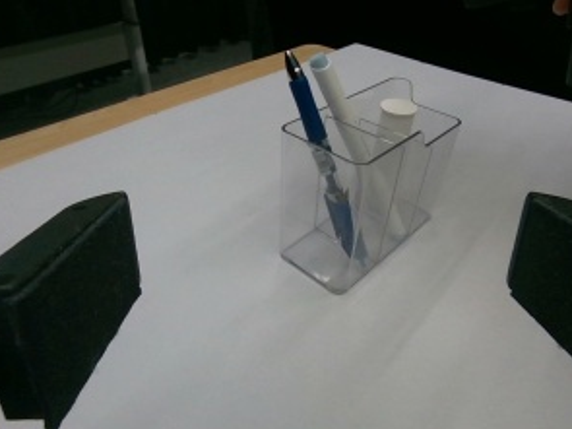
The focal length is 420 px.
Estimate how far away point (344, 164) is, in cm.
22.4
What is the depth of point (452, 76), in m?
0.605
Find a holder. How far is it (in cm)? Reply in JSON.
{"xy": [346, 228], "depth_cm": 25.1}
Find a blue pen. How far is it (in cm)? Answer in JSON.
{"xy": [336, 200], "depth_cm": 24.3}
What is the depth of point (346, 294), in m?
0.287
